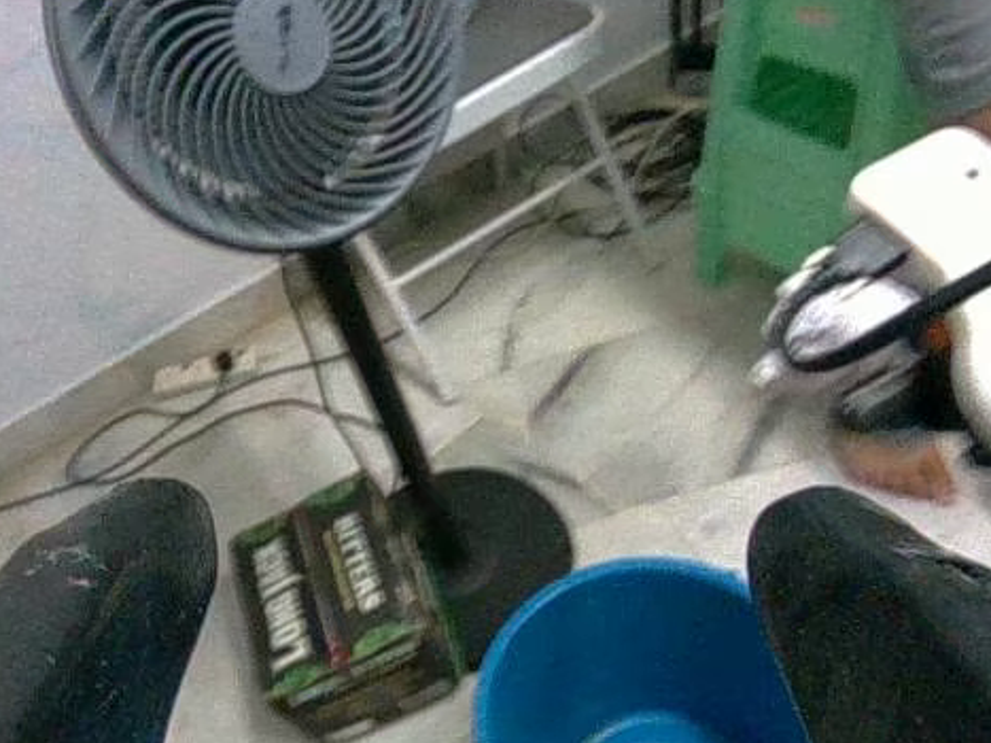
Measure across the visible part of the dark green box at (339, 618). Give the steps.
Real span ≈ 25.4 cm
Endpoints: (290, 512), (387, 719)
Span in pixels = √((387 - 290)² + (719 - 512)²) = 229 px
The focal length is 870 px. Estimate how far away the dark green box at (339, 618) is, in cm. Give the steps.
Distance from the camera = focal length × real span / span in pixels = 870 × 25.4 / 229 = 96.5 cm
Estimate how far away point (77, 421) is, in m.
1.390
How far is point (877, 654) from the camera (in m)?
0.077
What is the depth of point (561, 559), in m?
1.019
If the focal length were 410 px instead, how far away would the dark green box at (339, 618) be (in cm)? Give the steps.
Distance from the camera = focal length × real span / span in pixels = 410 × 25.4 / 229 = 45.5 cm
